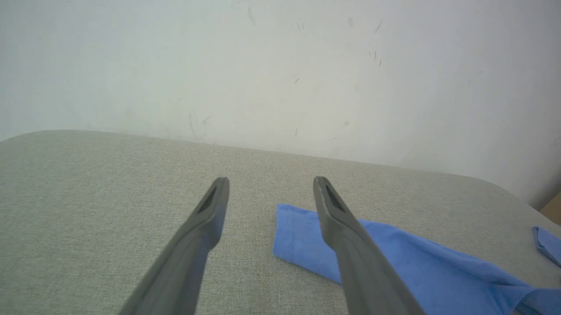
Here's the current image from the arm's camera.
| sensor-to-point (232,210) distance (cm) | 25.4 |
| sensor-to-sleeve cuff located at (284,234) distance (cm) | 22.7 |
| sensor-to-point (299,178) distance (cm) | 33.3 |
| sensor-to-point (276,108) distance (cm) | 53.3 |
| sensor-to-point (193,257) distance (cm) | 6.5 |
